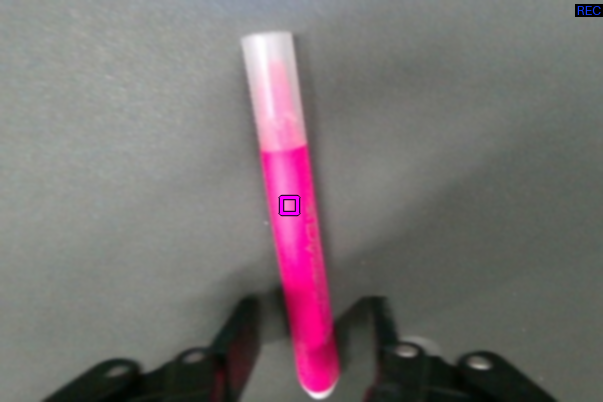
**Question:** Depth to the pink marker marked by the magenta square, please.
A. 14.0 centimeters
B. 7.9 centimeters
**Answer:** A.

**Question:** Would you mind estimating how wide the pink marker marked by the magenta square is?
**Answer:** 1.7 centimeters.

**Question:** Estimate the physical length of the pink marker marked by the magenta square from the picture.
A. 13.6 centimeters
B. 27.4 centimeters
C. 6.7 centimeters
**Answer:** A.

